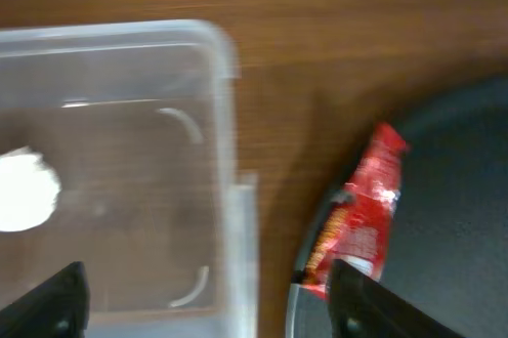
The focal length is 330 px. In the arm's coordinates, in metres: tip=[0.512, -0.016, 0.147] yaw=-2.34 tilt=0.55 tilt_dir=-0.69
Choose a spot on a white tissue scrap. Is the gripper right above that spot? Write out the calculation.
White tissue scrap: at (0, 193)
Spot straight below the gripper: (217, 225)
Gap right in the picture ≈ -0.142 m
Gap up in the picture ≈ 0.022 m
Picture right, in the arm's axes = (cos(yaw), sin(yaw)) = (cos(-2.34), sin(-2.34)) = (-0.696, -0.718)
Picture up, in the arm's axes = (-sin(yaw), cos(yaw)) = (0.718, -0.696)
Move = gap right × picture right + gap up × picture up = -0.142 × (-0.696, -0.718) + 0.022 × (0.718, -0.696) = (0.115, 0.087) m
New position = tip + move = (0.512, -0.016) + (0.115, 0.087) = (0.627, 0.071) m
Length of the move = √(0.115² + 0.087²) = 0.144 m
Lined up (within 0.02 m)? 0.144 ≥ 0.02, so no
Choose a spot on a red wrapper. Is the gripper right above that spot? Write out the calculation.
Red wrapper: at (353, 237)
Spot straight below the gripper: (217, 225)
Gap right in the picture ≈ 0.090 m
Gap up in the picture ≈ -0.004 m
Picture right, in the arm's axes = (cos(yaw), sin(yaw)) = (cos(-2.34), sin(-2.34)) = (-0.696, -0.718)
Picture up, in the arm's axes = (-sin(yaw), cos(yaw)) = (0.718, -0.696)
Move = gap right × picture right + gap up × picture up = 0.090 × (-0.696, -0.718) + (-0.004) × (0.718, -0.696) = (-0.066, -0.062) m
New position = tip + move = (0.512, -0.016) + (-0.066, -0.062) = (0.446, -0.078) m
Length of the move = √((-0.066)² + (-0.062)²) = 0.091 m
Lined up (within 0.02 m)? 0.091 ≥ 0.02, so no
